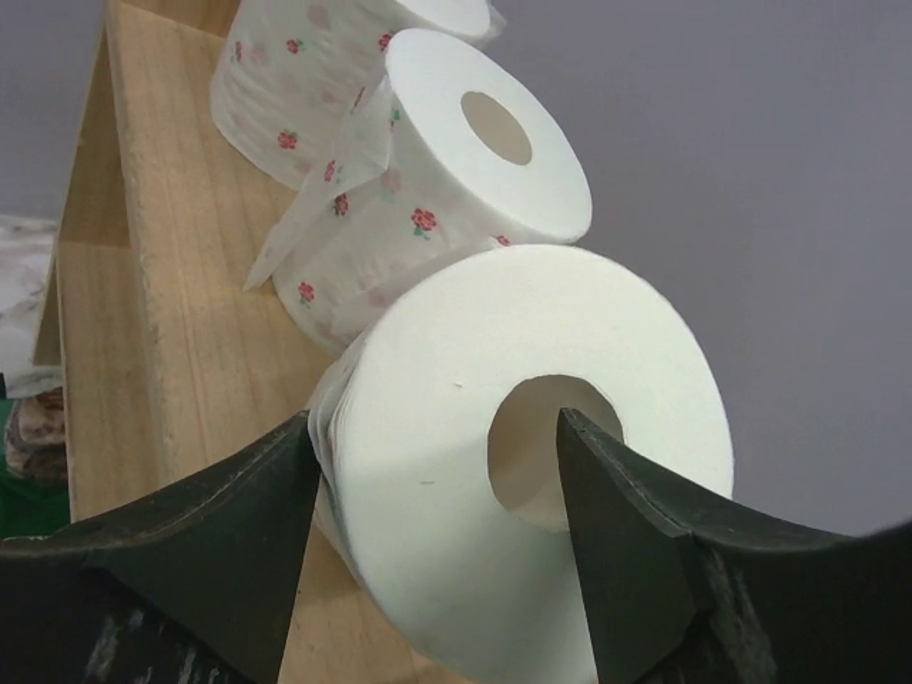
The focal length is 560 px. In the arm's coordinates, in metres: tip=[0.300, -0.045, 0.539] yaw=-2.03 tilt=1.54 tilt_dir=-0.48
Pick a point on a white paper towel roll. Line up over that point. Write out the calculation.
White paper towel roll: at (517, 334)
Where the gripper would land: (437, 418)
Gap right in the image ≈ 0.000 m
Gap up in the image ≈ 0.005 m
Image right, in the arm's axes = (cos(yaw), sin(yaw)) = (cos(-2.03), sin(-2.03)) = (-0.443, -0.896)
Image up, in the arm's axes = (-sin(yaw), cos(yaw)) = (0.896, -0.443)
Move = gap right · image right + gap up · image up = 0.000 · (-0.443, -0.896) + 0.005 · (0.896, -0.443) = (0.004, -0.002) m
Goal = tip + move = (0.300, -0.045) + (0.004, -0.002) = (0.304, -0.047) m
Distance to move = √(0.004² + (-0.002)²) = 0.004 m
Lined up before the move (within 0.02 m)? 0.004 < 0.02, so yes
